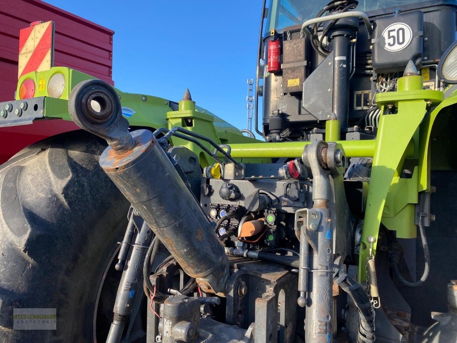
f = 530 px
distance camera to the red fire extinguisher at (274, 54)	4181 millimetres.
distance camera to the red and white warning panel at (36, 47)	3414 millimetres.
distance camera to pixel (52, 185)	2604 millimetres.
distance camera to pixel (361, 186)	3077 millimetres.
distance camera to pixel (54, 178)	2616 millimetres.
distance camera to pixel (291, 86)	4089 millimetres.
